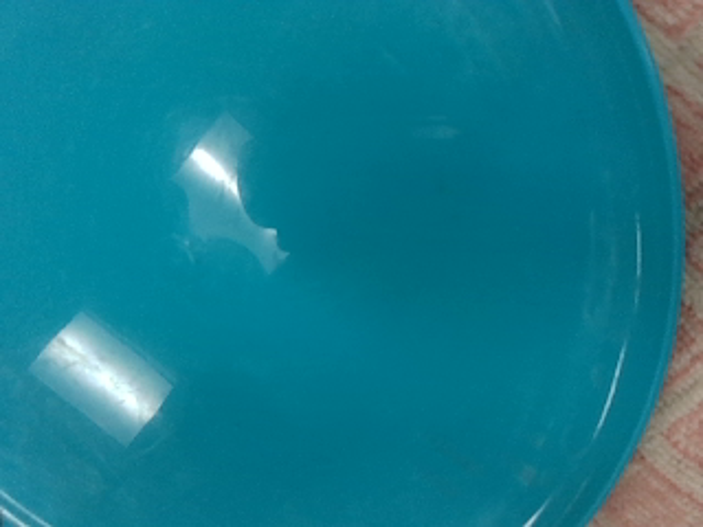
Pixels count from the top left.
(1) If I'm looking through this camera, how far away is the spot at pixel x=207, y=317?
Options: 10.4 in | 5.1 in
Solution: 5.1 in
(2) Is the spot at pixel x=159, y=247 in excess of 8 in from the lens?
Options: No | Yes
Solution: No
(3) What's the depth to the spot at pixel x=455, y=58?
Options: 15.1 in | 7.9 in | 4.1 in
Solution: 4.1 in
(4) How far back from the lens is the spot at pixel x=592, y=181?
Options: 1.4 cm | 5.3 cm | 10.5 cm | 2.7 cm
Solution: 10.5 cm
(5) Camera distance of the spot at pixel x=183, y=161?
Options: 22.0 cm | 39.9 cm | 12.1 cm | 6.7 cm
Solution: 12.1 cm
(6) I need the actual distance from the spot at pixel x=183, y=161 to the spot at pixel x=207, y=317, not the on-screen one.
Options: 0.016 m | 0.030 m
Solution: 0.030 m
